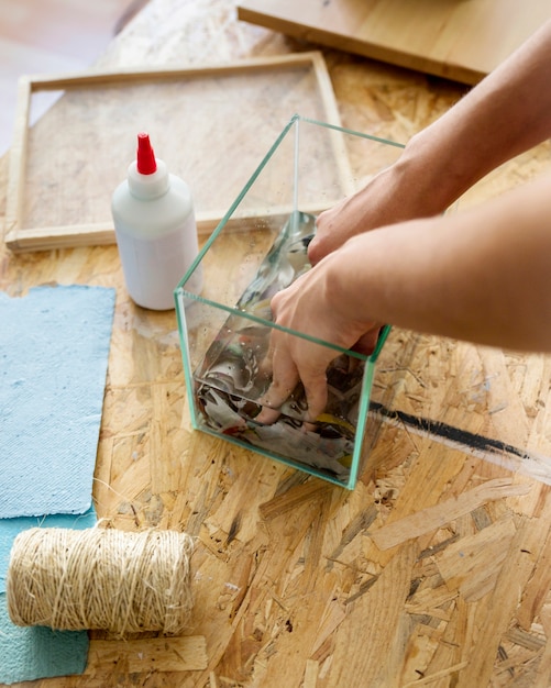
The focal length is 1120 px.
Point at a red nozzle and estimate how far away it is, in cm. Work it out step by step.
Position in the image: (145, 155)
Edge pixels: (142, 132), (147, 174)
Size in pixels = √((147 - 142)² + (174 - 132)²) = 42 px
Real size ≈ 2.7 cm
Distance from the camera = focal length × real size / size in pixels = 1120 × 2.7 / 42 = 72.0 cm
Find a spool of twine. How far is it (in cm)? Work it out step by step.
Position in the image: (100, 579)
Edge pixels: (8, 577), (188, 581)
Size in pixels = √((188 - 8)² + (581 - 577)²) = 180 px
Real size ≈ 10.1 cm
Distance from the camera = focal length × real size / size in pixels = 1120 × 10.1 / 180 = 62.8 cm
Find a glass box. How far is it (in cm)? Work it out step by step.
Position in the image: (248, 293)
Edge pixels: (264, 455), (294, 115)
Size in pixels = √((294 - 264)² + (455 - 115)²) = 341 px
Real size ≈ 21.7 cm
Distance from the camera = focal length × real size / size in pixels = 1120 × 21.7 / 341 = 71.3 cm
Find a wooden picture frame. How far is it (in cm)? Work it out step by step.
Position in the image: (113, 91)
Edge pixels: (8, 187), (324, 65)
Size in pixels = √((324 - 8)² + (187 - 65)²) = 339 px
Real size ≈ 27.6 cm
Distance from the camera = focal length × real size / size in pixels = 1120 × 27.6 / 339 = 91.2 cm
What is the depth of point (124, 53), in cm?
97.8
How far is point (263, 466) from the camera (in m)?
0.712
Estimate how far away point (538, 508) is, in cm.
69.3
